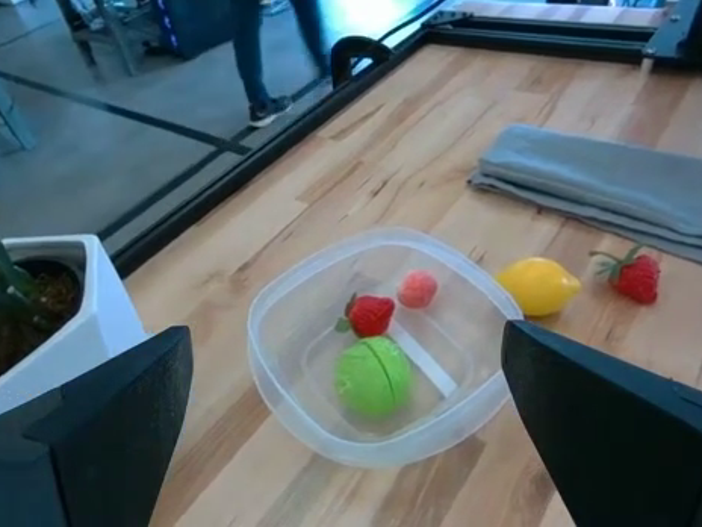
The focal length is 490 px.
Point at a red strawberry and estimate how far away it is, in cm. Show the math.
Position in the image: (369, 314)
Edges: (348, 315), (392, 315)
Apparent span = 392 - 348 = 44 px
Real span ~ 3.3 cm
Distance = focal length * real span / apparent span = 490 * 3.3 / 44 = 36.8 cm
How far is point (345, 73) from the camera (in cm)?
77.3
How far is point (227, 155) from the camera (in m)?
2.503
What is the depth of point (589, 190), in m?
0.437
